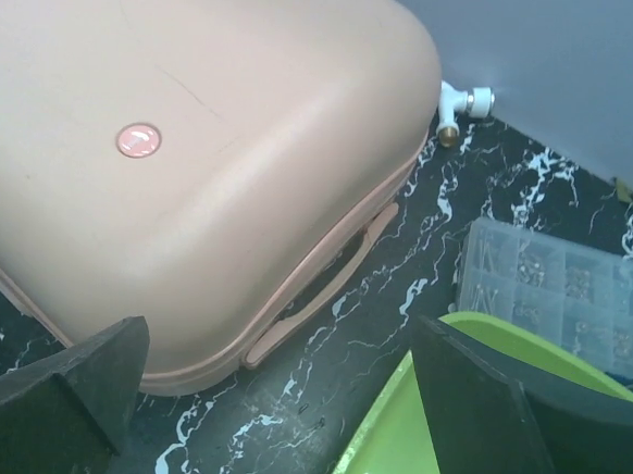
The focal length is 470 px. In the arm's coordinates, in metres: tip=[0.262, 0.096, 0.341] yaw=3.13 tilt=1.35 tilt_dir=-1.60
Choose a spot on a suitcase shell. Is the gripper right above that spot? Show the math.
Suitcase shell: pixel (173, 220)
Where the gripper would land: (256, 448)
Gap right in the picture ~ -0.054 m
Gap up in the picture ~ 0.099 m
Picture right, in the arm's axes = (cos(yaw), sin(yaw)) = (cos(3.13), sin(3.13)) = (-1.000, 0.012)
Picture up, in the arm's axes = (-sin(yaw), cos(yaw)) = (-0.012, -1.000)
Move = gap right * picture right + gap up * picture up = -0.054 * (-1.000, 0.012) + 0.099 * (-0.012, -1.000) = (0.053, -0.100) m
Target = tip + move = (0.262, 0.096) + (0.053, -0.100) = (0.315, -0.004) m
Length of the move = sqrt(0.053**2 + (-0.100)**2) = 0.113 m
Lined up (within 0.02 m)? 0.113 >= 0.02, so no
